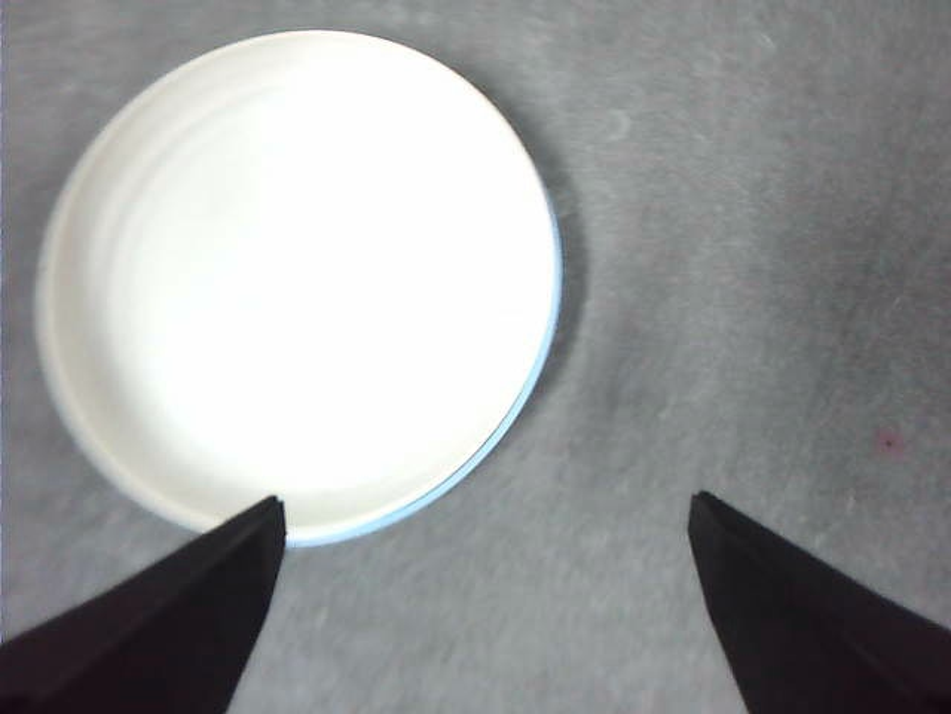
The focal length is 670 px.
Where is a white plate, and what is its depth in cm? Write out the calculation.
Pixel: (299, 289)
Endpoints: (44, 248), (555, 321)
Size in pixels = √((555 - 44)² + (321 - 248)²) = 516 px
Actual size ≈ 22.4 cm
Depth = focal length · actual size / size in pixels = 670 · 22.4 / 516 = 29.1 cm
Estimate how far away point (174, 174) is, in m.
0.308
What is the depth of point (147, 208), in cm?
30.8
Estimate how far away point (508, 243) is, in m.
0.280
